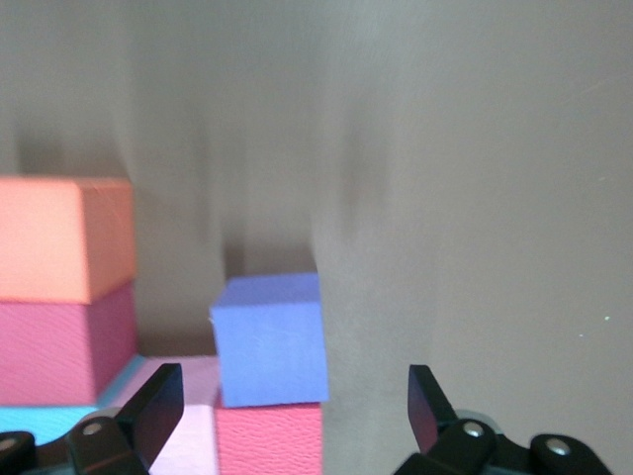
1. I need to know: is the surface at column 491, row 343 over 60cm from the camera?
No.
2. Give me the depth of the surface at column 198, row 448. (Unit: centimeters) Use a full sentence.
From where the picture was taken, the surface at column 198, row 448 is about 21.4cm away.
3. Compare the surface at column 184, row 439 with the surface at column 423, row 263: which one is closer to the camera? Use a full sentence.
Measured from the camera, the closer of the surface at column 184, row 439 and the surface at column 423, row 263 is the surface at column 184, row 439.
4. What's the distance from my viewpoint to the surface at column 65, row 164? (Unit: centimeters) Use a full sentence.
In this image, the depth of the surface at column 65, row 164 is roughly 24.5cm.
